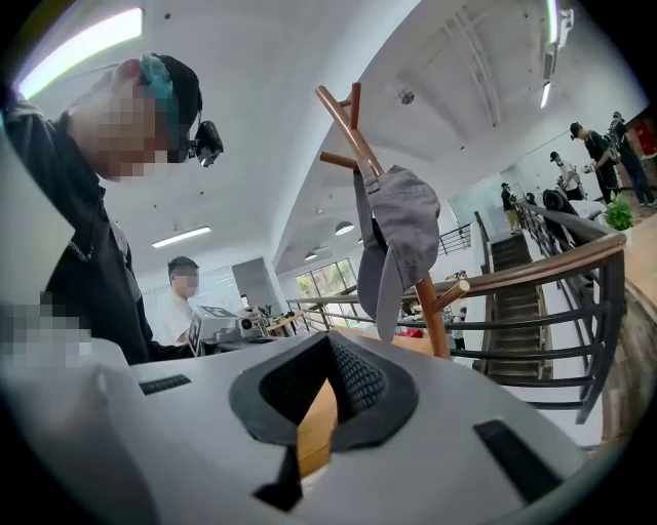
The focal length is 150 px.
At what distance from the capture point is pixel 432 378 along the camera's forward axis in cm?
5.1

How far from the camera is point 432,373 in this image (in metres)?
0.054

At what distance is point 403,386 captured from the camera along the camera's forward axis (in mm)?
50

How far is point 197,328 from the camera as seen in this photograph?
7.10 inches

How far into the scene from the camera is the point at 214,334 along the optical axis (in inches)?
7.29

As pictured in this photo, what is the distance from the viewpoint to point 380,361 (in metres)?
0.069

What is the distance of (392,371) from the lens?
0.060 m
